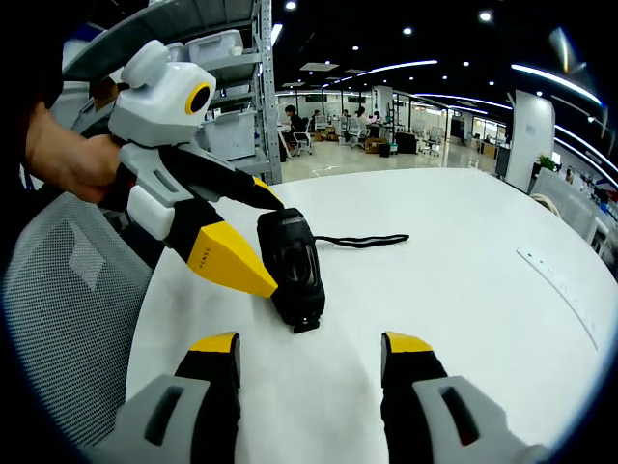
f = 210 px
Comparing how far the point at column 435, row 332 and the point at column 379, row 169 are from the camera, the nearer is the point at column 435, row 332.
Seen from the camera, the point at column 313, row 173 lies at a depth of 319 centimetres.
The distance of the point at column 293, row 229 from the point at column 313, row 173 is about 320 centimetres.
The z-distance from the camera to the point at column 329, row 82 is 508 centimetres.
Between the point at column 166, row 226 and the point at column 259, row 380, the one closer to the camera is the point at column 166, row 226.
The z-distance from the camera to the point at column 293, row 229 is 16 centimetres.
